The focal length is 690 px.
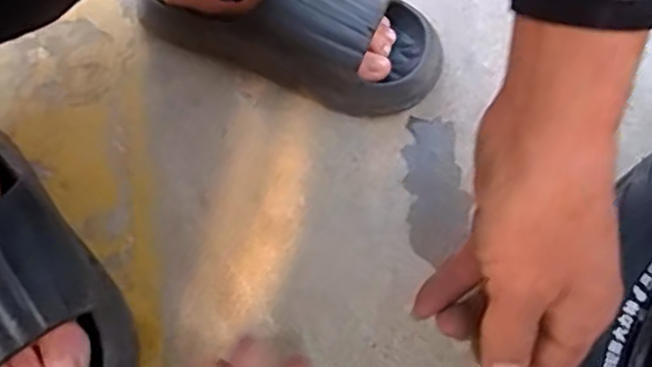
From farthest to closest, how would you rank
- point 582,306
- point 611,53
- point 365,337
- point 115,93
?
point 115,93, point 365,337, point 582,306, point 611,53

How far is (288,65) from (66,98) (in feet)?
0.66

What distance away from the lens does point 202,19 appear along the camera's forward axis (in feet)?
2.04

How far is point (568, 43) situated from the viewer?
0.26 m

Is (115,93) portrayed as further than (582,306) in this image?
Yes

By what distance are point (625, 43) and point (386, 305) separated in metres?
0.32

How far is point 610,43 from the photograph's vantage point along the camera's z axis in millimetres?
250

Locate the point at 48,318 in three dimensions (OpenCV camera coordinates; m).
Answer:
(-0.175, 0.083, 0.483)

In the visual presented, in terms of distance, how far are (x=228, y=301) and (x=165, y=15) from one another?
274 mm

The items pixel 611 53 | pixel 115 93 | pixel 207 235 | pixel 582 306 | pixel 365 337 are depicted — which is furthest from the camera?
pixel 115 93

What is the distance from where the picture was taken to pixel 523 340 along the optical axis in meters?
0.30

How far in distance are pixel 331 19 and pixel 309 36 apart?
0.02 m

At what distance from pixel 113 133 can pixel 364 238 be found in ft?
0.77

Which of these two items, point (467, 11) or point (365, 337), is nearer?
point (365, 337)

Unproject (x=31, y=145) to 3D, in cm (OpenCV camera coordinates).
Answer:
(-24.5, -3.5, 61.4)

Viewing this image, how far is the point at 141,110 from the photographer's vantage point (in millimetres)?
626

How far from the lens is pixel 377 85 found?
22.75 inches

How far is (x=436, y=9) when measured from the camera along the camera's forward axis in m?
0.66

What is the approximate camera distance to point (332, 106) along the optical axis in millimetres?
608

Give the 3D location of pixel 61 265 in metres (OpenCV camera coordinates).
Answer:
(-0.173, 0.051, 0.496)

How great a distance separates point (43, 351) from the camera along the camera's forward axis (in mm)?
495

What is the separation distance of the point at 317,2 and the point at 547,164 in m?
0.36

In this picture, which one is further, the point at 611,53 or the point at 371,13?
the point at 371,13
